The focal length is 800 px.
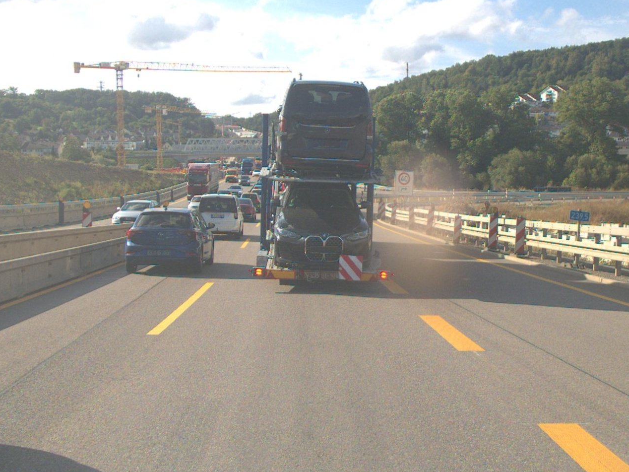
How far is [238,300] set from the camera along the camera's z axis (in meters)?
13.5

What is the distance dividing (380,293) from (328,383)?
740 cm

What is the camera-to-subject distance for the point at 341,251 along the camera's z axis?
14.4 m

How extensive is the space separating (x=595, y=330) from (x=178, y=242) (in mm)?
9869

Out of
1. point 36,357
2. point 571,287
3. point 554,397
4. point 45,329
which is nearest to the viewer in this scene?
point 554,397

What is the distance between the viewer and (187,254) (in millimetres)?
17549

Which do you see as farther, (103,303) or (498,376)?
(103,303)

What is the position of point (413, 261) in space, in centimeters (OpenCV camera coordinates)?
(282, 70, 2265)

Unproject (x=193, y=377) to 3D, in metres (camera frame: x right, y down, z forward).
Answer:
(-1.09, 1.22, 7.32)

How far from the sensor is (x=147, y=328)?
34.0 ft

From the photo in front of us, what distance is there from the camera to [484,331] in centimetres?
1020

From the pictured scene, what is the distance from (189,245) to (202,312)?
19.3ft

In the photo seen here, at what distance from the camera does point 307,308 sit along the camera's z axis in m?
12.3

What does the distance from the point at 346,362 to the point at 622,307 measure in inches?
267

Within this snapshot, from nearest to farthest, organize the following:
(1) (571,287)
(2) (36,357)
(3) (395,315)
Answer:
(2) (36,357), (3) (395,315), (1) (571,287)

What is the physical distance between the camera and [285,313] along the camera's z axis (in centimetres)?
1160

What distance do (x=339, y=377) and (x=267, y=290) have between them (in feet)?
25.1

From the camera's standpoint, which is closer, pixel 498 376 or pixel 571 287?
pixel 498 376

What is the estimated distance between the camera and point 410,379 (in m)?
7.40

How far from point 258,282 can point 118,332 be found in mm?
6762

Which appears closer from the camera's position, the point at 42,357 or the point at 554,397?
the point at 554,397

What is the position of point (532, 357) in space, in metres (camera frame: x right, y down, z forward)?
(2.30, 1.23, 8.46)

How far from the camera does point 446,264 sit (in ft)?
71.3
